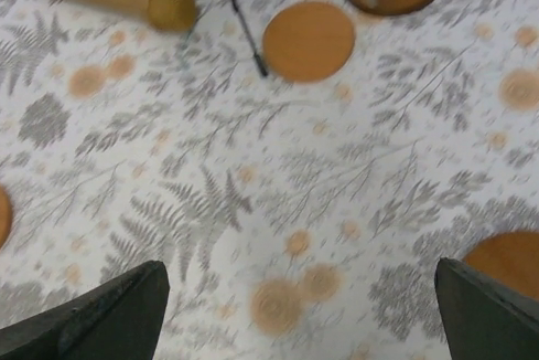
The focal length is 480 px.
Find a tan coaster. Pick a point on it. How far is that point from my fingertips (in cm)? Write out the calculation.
Where the fingertips would meet: pixel (300, 272), depth ≈ 14.9 cm
Tan coaster: pixel (310, 31), depth ≈ 45.9 cm
Ahead = object depth − fingertip depth = 45.9 − 14.9 = 31.0 cm
Right of the fingertips ≈ 0.7 cm
Down from the fingertips ≈ -19.3 cm
Distance = √(ahead² + right² + down²) = √(31.0² + 0.7² + (-19.3)²) = 36.5 cm
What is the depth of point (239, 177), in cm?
43.3
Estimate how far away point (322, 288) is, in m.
0.39
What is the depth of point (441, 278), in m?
0.15
